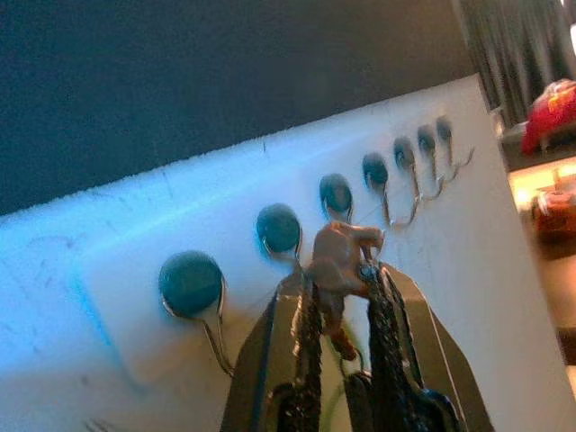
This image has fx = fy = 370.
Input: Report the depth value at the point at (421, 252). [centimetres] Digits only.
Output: 21.4
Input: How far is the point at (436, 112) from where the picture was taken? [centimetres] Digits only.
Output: 27.8
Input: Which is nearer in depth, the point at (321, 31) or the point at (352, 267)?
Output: point at (352, 267)
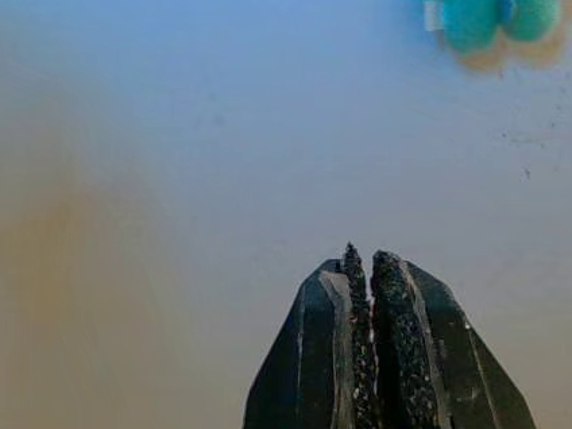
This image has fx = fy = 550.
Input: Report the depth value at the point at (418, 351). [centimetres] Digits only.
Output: 7.9
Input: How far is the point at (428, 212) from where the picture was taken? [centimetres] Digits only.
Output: 35.1
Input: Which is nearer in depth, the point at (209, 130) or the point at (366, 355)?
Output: point at (366, 355)
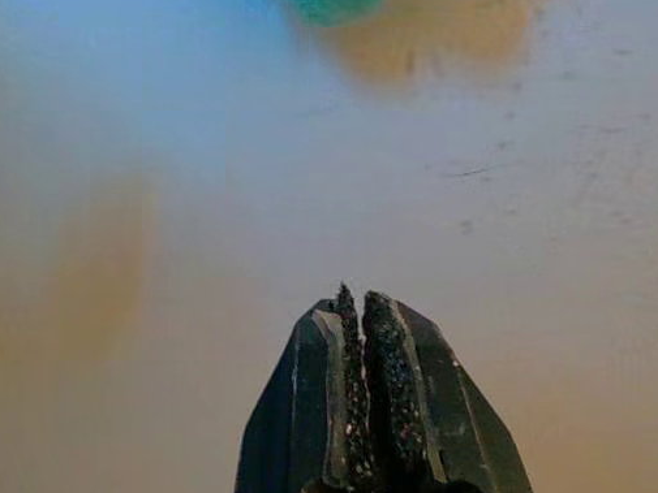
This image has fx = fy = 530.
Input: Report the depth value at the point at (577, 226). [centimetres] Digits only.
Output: 20.6
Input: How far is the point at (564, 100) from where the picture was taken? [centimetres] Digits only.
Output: 18.0
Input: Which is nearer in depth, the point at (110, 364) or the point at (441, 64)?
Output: point at (441, 64)
